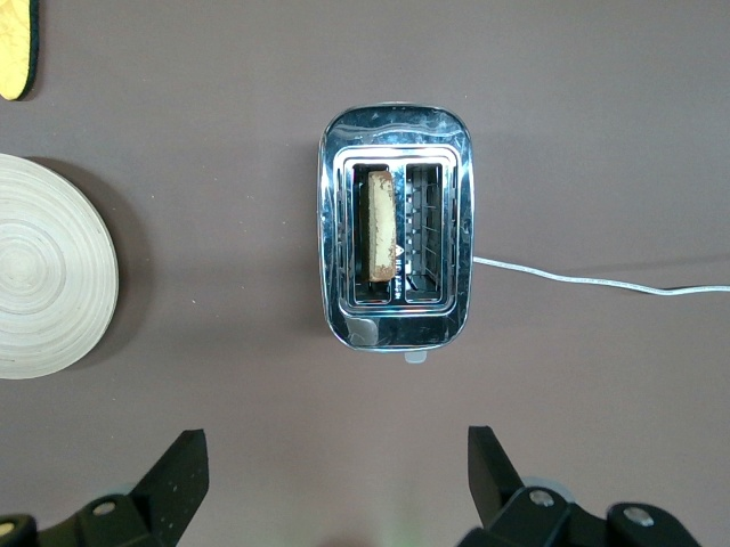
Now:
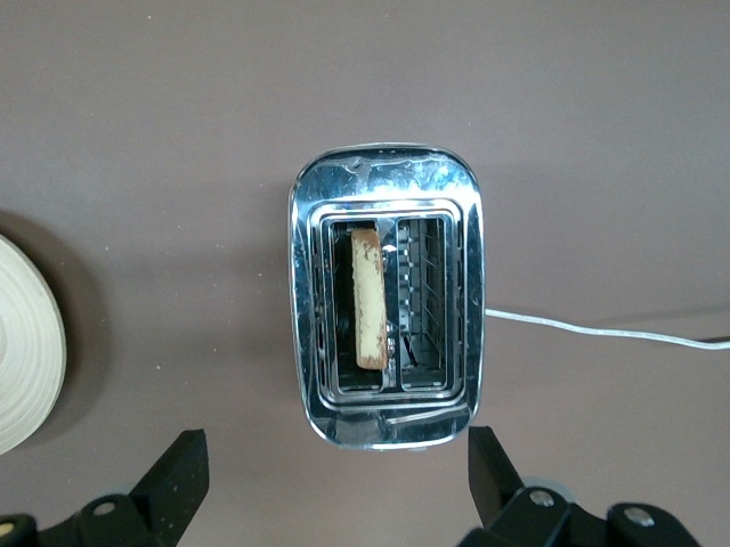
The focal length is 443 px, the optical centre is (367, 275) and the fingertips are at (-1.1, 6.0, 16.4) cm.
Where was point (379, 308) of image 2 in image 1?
[391, 226]
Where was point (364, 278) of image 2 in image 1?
[379, 203]
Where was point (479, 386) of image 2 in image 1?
[468, 306]
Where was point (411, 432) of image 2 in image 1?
[412, 337]
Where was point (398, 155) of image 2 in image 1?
[408, 111]
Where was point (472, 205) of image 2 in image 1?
[465, 153]
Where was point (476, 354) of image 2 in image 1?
[465, 274]
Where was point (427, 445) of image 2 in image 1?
[425, 348]
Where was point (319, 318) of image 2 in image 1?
[341, 242]
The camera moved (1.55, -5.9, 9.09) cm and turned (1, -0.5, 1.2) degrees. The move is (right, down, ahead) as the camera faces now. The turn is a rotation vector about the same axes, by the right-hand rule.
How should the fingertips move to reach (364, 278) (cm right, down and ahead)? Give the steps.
In image 1: (379, 203)
Lens distortion: small
Without the rotation = (379, 203) rotated by (-1, 0.5, -1.2) degrees = (381, 211)
Parallax in y = 211 - 278 = -67 px
Pixels from centre = 211 - 275 = -64 px
Depth = (focal length * move down - pixels from centre * move ahead) / parallax = (443 * (-5.9) - (-64) * 9.09) / (-67) = (-2613.7 - (-581.76)) / (-67) = -2031.94 / (-67) = 30.3 cm
Right of the camera = (x - centre x) * depth / focal length = (364 - 367) * 30.3 / 443 = -0.2 cm
Down from the camera = (y - centre y) * depth / focal length = (278 - 275) * 30.3 / 443 = 0.2 cm
Offset = (right, down, depth) - fingertips = (-0.2, 0.2, 30.3) - (-1.1, 6.0, 16.4) = (0.9, -5.8, 13.9) cm
Between the fingers? no
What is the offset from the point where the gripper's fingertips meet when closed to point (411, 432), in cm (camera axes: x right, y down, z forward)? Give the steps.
In image 1: (412, 337)
Lens distortion: small
Without the rotation = (412, 337) rotated by (-1, 0.5, -1.2) degrees = (417, 344)
Parallax in y = 344 - 432 = -88 px
Pixels from centre = 344 - 275 = 69 px
Depth = (focal length * move down - pixels from centre * move ahead) / parallax = (443 * (-5.9) - 69 * 9.09) / (-88) = (-2613.7 - 627.21) / (-88) = -3240.91 / (-88) = 36.8 cm
Right of the camera = (x - centre x) * depth / focal length = (411 - 367) * 36.8 / 443 = 3.7 cm
Down from the camera = (y - centre y) * depth / focal length = (432 - 275) * 36.8 / 443 = 13.0 cm
Offset = (right, down, depth) - fingertips = (3.7, 13.0, 36.8) - (-1.1, 6.0, 16.4) = (4.8, 7.0, 20.4) cm
Between the fingers? no
